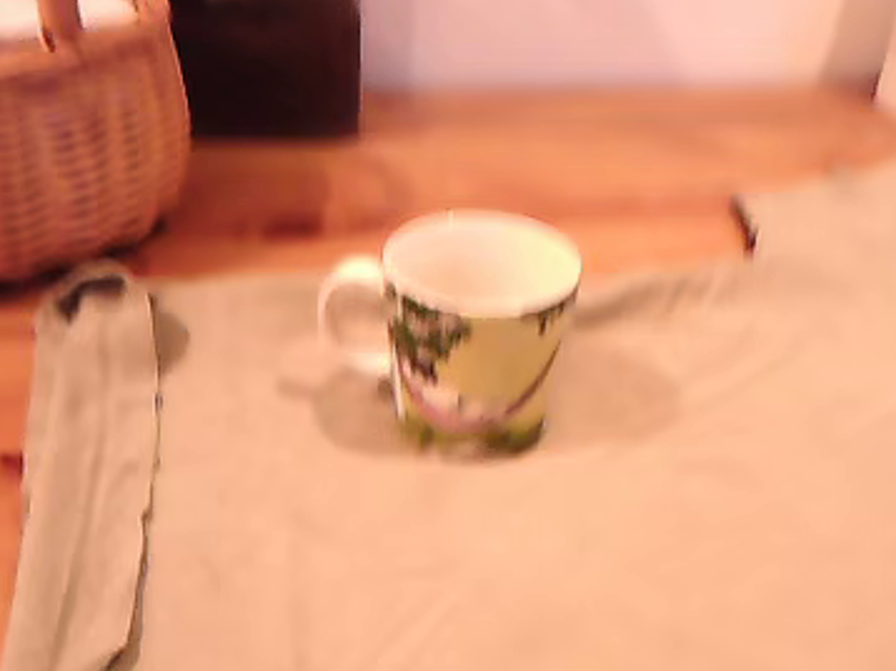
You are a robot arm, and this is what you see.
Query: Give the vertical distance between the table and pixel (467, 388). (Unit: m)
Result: Its height is 0.042 m.
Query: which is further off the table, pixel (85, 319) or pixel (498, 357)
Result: It's pixel (498, 357).
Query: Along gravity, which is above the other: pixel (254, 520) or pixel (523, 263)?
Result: Pixel (523, 263) is higher.
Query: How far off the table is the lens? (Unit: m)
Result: It's 0.302 m up.
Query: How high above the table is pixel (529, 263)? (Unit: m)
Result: It's 0.069 m up.
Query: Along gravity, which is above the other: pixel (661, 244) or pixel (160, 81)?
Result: Pixel (160, 81) is higher.
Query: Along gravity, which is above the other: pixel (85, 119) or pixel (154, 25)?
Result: It's pixel (154, 25).
